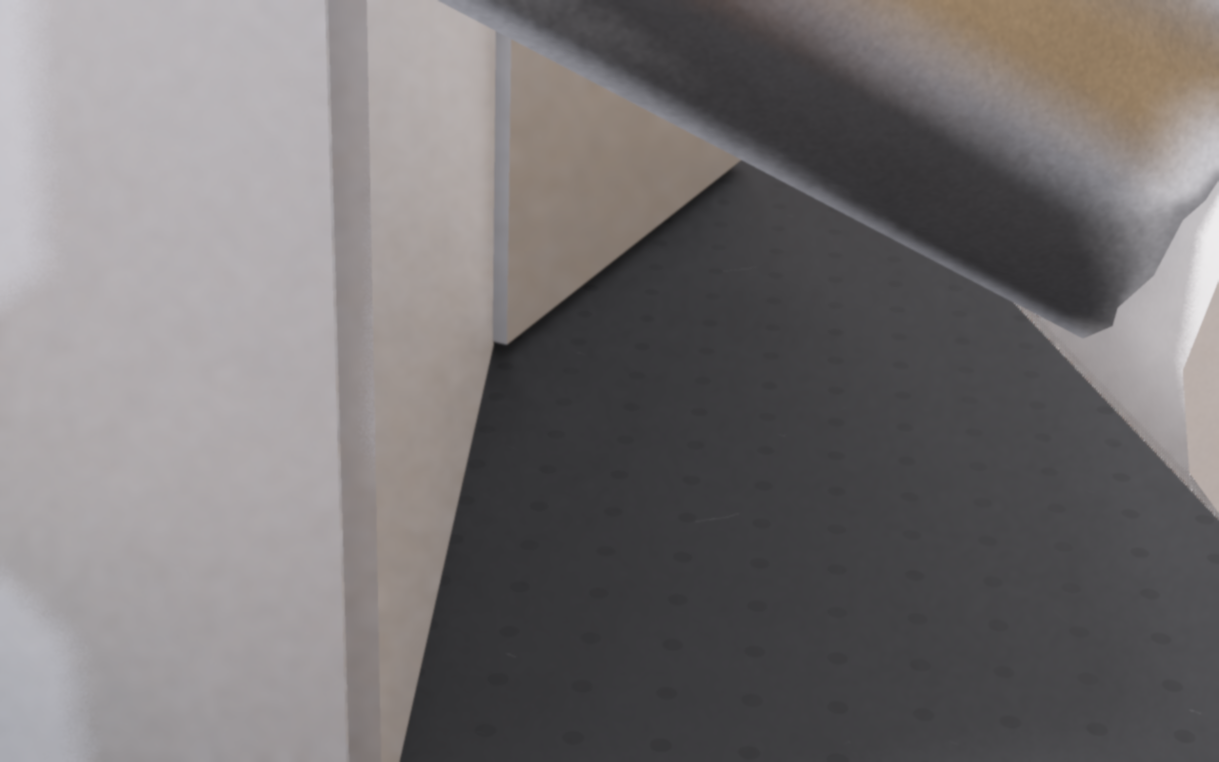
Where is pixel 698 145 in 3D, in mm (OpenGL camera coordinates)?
(37, 97, -875)

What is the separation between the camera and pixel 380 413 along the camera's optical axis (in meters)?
0.477

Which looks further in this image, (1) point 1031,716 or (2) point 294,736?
(1) point 1031,716

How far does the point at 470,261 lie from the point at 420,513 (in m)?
0.123

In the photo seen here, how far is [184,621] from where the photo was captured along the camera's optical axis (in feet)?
1.614

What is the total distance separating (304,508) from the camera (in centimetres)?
47.6

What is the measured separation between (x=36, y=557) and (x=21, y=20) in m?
0.129

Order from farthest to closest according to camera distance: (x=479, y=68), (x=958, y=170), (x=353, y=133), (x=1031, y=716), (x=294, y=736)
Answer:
(x=479, y=68)
(x=1031, y=716)
(x=294, y=736)
(x=353, y=133)
(x=958, y=170)

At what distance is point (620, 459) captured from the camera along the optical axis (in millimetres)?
692

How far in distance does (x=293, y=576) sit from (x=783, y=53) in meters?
0.246

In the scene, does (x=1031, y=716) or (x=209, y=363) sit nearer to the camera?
(x=209, y=363)

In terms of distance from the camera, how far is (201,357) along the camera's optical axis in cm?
46.0

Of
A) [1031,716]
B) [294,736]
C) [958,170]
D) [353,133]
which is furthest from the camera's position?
[1031,716]

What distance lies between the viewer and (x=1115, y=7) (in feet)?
0.942

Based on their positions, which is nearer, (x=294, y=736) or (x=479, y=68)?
(x=294, y=736)

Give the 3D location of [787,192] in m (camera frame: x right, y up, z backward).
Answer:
(0.076, 0.080, -0.900)

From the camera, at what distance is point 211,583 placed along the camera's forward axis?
1.596 ft

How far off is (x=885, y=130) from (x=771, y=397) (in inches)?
17.80

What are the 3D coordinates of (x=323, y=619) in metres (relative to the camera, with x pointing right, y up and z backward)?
(-0.066, -0.055, -0.490)

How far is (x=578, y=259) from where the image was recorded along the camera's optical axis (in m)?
0.795

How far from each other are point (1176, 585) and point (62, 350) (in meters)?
0.346

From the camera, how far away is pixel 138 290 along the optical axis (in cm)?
45.3

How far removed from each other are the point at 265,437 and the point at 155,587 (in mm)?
49
